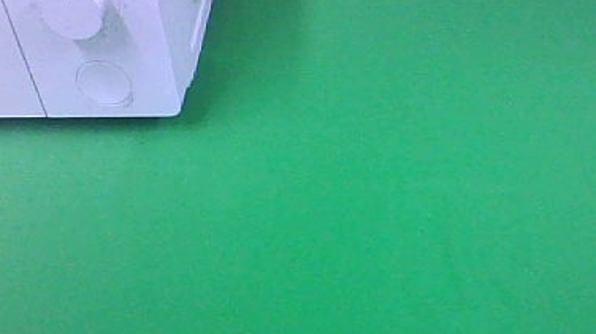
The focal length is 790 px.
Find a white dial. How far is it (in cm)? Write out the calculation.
Location: (73, 0)
Endpoints: (40, 4), (106, 4)
Span in pixels = 106 - 40 = 66 px
Real span ≈ 3.7 cm
Depth = focal length × real span / span in pixels = 790 × 3.7 / 66 = 44.3 cm
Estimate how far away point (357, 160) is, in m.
0.507
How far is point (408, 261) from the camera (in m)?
0.449
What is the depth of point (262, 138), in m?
0.526
